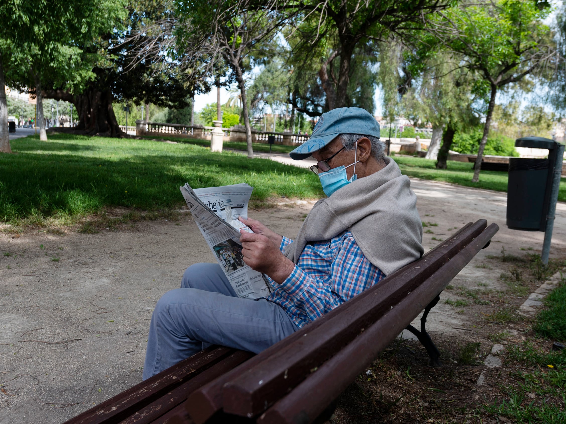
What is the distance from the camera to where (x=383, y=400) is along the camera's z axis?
2.39 m

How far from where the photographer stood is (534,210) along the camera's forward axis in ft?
17.6

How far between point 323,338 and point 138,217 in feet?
17.2

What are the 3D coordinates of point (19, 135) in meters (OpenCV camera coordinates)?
(-16.42, -4.75, 29.91)

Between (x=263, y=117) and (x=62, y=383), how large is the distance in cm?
6381

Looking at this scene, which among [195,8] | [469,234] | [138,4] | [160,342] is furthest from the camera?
[138,4]

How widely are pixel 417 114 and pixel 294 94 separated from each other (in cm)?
1134

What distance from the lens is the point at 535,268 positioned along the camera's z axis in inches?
209

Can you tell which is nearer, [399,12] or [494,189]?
[399,12]

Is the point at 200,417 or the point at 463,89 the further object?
the point at 463,89

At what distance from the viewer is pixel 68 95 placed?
30604 millimetres

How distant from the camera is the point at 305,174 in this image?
433 inches

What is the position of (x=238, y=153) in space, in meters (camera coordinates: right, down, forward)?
(-1.77, -2.32, 19.20)

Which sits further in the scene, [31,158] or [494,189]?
[494,189]

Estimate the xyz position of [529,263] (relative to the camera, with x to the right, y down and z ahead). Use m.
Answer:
(2.84, 0.59, 5.54)

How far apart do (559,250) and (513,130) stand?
2994 cm

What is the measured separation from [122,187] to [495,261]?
5031mm

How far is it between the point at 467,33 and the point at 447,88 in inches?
429

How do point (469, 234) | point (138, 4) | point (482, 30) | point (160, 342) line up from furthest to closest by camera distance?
point (138, 4)
point (482, 30)
point (469, 234)
point (160, 342)

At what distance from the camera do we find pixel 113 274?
4.11m

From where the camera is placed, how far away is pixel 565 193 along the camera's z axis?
13.9 m

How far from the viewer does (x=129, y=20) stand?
23.9 meters

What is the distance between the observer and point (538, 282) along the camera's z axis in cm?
478
